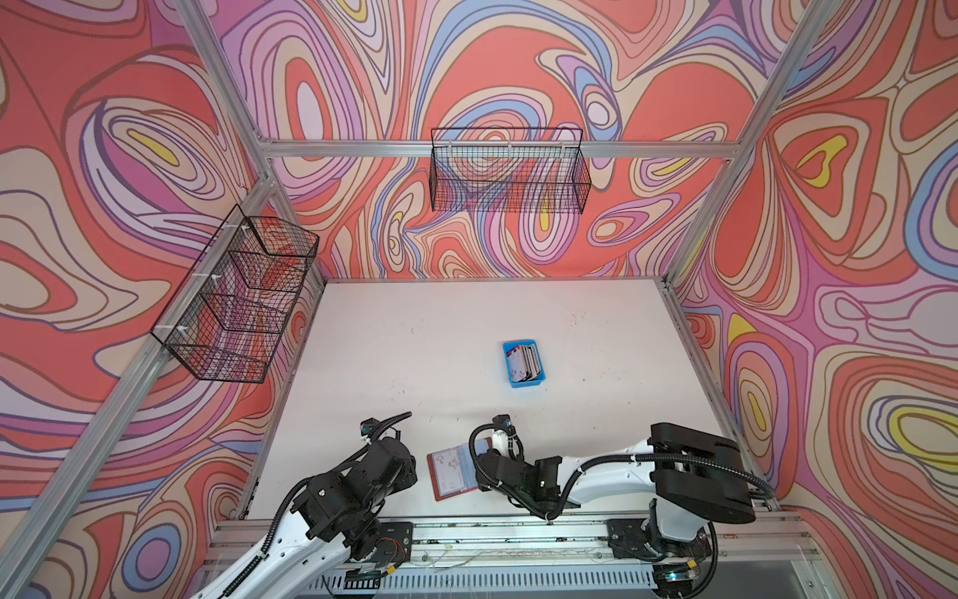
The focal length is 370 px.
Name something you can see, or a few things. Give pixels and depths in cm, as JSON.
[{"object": "red leather card holder", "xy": [453, 472], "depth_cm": 82.7}, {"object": "blue plastic tray", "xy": [525, 363], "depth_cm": 98.4}, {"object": "aluminium base rail", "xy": [501, 558], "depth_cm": 73.6}, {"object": "stack of cards in tray", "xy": [525, 365], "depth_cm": 97.6}]
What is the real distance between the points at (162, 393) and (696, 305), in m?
1.35
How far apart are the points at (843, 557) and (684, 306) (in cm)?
72.4
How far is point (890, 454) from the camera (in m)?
0.60
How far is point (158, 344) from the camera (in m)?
0.60
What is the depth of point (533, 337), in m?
1.09
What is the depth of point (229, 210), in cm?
78.3
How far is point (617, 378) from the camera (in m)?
1.01
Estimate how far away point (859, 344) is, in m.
0.65
